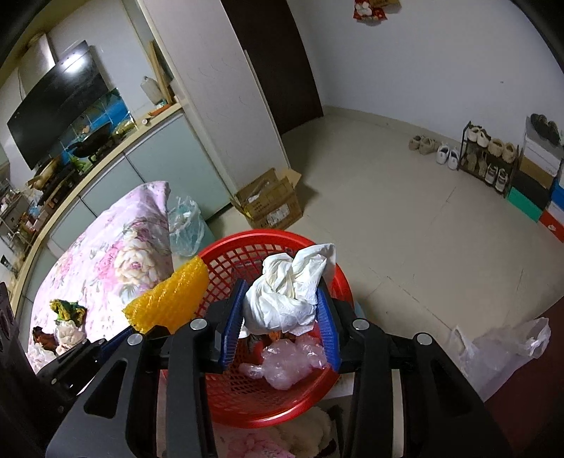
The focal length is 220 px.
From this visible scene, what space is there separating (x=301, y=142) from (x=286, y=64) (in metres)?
0.81

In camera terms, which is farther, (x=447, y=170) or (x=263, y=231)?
(x=447, y=170)

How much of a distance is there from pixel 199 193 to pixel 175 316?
1.21 metres

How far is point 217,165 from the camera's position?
1083 mm

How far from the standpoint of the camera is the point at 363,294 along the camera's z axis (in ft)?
2.62

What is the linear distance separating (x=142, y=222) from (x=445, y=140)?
5.987ft

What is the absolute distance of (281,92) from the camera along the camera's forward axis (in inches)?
68.74

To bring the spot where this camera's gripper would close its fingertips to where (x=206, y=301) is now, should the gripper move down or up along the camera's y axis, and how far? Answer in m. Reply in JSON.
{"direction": "down", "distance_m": 0.052}

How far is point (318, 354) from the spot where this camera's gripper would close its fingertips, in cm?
14.8

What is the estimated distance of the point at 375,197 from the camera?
1106 mm

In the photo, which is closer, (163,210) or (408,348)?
(408,348)

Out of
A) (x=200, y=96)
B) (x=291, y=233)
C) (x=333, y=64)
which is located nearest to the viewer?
(x=291, y=233)

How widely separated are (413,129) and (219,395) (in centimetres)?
191.1

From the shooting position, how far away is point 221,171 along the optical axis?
3.641ft

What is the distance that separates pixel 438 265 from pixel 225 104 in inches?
45.37

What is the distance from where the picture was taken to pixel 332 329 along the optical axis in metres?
0.07

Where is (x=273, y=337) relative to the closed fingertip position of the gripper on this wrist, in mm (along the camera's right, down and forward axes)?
(-10, 118, 161)

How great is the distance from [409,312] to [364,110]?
176.1 centimetres

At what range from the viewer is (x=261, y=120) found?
927 mm

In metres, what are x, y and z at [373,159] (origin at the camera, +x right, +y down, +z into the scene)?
(0.637, -0.495, 1.326)

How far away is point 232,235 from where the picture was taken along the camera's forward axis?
25.2 cm

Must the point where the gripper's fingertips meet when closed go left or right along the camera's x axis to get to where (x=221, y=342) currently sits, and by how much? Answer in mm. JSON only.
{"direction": "left", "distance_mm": 22}

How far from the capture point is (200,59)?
61.9cm

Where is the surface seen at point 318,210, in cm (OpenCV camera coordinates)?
(21.0, -11.8, 117.3)

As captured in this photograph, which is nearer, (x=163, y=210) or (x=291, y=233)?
(x=291, y=233)

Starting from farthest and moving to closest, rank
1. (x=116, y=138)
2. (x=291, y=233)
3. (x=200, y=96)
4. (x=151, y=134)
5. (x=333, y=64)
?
(x=333, y=64) → (x=116, y=138) → (x=151, y=134) → (x=200, y=96) → (x=291, y=233)

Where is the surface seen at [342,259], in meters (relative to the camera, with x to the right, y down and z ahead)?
(0.278, 0.124, 0.934)
